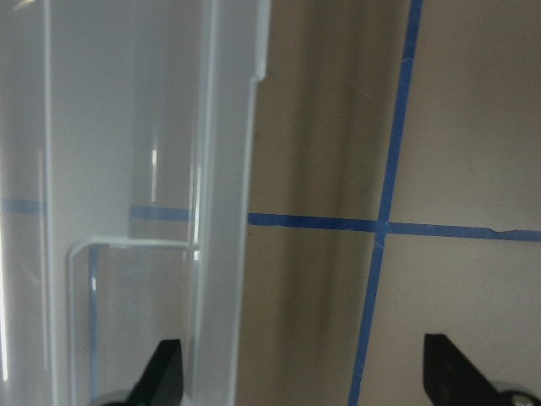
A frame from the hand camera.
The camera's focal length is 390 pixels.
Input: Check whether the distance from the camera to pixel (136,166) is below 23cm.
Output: No
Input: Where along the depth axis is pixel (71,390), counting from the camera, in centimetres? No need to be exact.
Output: 32cm
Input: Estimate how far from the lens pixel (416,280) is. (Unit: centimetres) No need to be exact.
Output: 35cm
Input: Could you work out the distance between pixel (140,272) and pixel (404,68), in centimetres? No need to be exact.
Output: 26cm
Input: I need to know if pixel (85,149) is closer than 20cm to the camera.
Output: No
